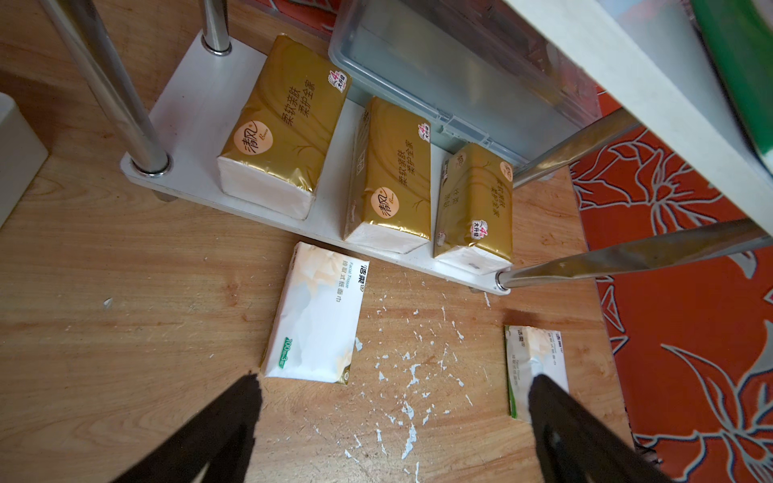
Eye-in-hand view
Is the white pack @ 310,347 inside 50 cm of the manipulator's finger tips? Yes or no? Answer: Yes.
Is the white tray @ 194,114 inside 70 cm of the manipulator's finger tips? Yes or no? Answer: Yes.
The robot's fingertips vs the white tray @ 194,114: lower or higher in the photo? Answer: Lower.
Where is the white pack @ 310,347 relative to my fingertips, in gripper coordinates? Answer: 8.4 cm left, 14.0 cm down and 14.0 cm forward.
